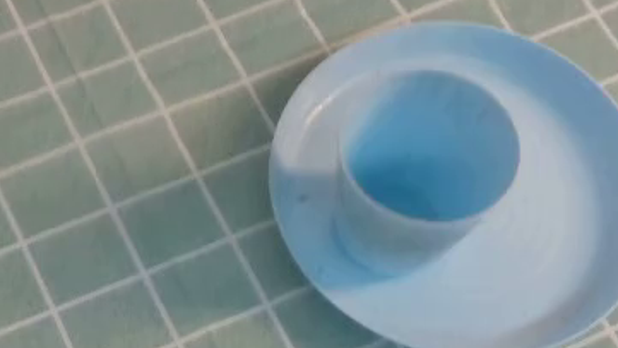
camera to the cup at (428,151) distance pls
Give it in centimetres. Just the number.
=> 49.2
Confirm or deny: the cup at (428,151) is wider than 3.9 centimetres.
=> Yes
